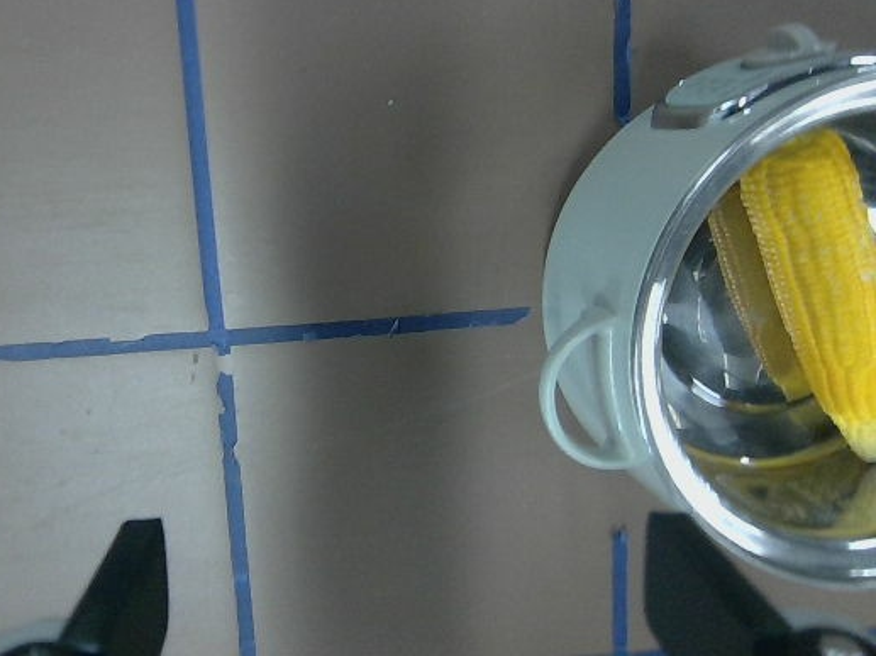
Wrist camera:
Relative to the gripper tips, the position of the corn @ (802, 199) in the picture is higher.
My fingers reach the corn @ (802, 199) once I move 21 cm to the right, 6 cm up and 22 cm forward.
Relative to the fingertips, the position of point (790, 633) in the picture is lower.
